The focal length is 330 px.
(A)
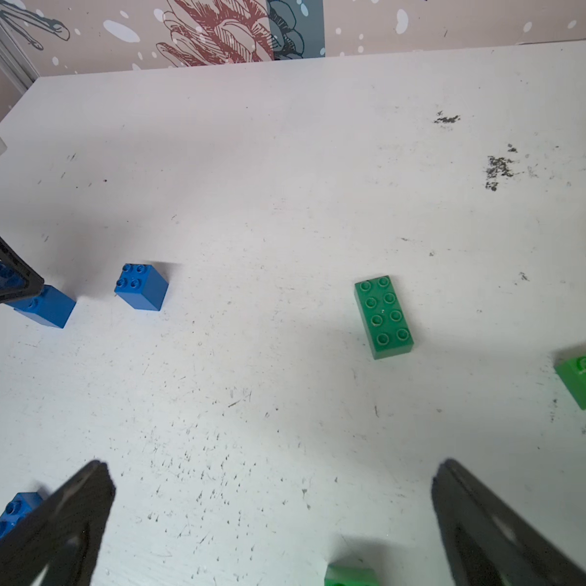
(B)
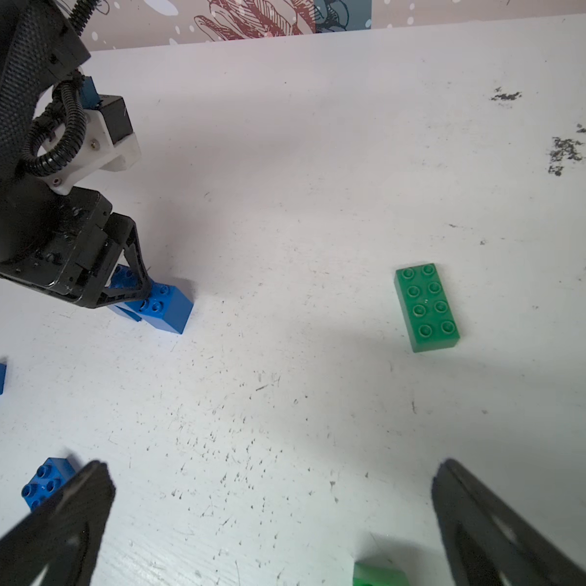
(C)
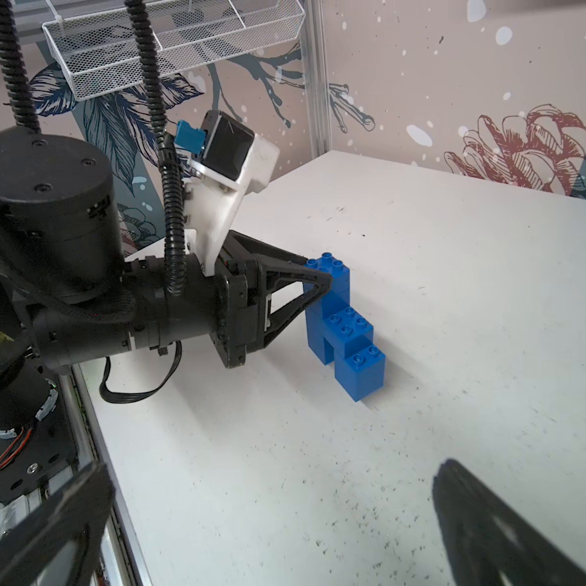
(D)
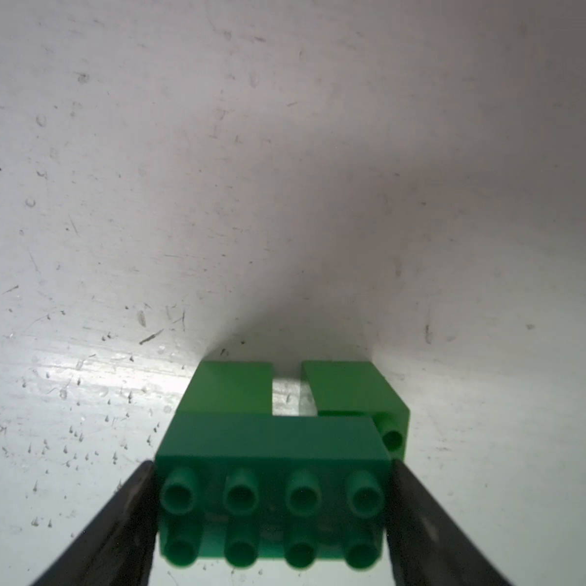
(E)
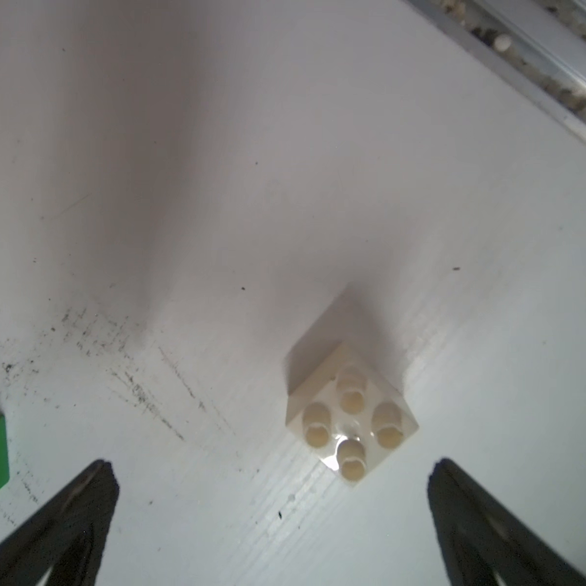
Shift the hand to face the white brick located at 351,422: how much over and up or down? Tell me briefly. Approximately 1.0 inches to the right and 0.1 inches up.
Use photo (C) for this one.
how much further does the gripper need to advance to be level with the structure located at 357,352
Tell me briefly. Approx. 6.9 inches.
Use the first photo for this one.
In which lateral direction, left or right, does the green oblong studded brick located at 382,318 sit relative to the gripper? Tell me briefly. Confirmed: right.
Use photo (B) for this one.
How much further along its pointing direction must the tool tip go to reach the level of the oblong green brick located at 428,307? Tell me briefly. Estimated 6.5 inches.
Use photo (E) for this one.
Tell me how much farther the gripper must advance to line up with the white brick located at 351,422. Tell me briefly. Around 0.6 inches forward.
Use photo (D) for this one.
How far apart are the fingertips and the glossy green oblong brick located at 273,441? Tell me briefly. 0.6 inches from the fingertips.
